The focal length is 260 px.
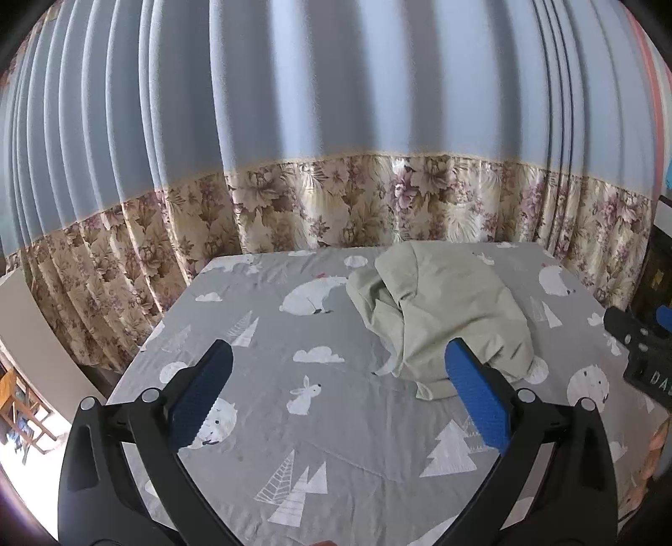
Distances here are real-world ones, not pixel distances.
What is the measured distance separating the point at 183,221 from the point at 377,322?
602 mm

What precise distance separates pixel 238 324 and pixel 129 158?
67.7 centimetres

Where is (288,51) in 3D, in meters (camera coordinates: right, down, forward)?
(-0.120, -0.546, 0.471)

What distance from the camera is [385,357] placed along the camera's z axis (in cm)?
37.9

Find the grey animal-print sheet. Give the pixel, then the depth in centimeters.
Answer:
(336, 420), 29.3 centimeters

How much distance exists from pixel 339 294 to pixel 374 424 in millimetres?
290

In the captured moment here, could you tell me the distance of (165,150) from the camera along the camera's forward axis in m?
0.528

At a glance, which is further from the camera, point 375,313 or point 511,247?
point 511,247

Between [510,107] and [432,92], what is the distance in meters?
0.248

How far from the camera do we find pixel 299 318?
0.476m

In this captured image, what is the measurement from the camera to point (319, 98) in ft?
1.746

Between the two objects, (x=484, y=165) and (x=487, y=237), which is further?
(x=487, y=237)

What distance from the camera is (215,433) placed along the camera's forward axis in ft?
0.896

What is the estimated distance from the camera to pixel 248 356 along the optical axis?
0.400 metres

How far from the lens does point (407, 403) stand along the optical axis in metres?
0.303

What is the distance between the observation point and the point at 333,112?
1.869 ft

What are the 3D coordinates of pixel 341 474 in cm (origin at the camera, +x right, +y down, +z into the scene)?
(0.6, 23.2, 22.6)
